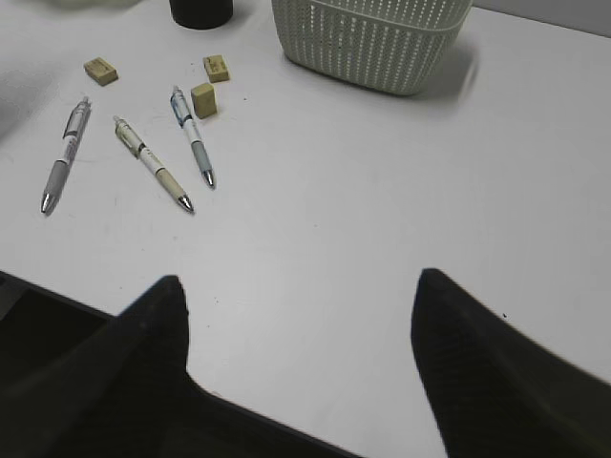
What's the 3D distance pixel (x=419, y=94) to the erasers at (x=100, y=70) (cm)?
~35 centimeters.
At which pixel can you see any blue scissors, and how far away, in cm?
Not visible.
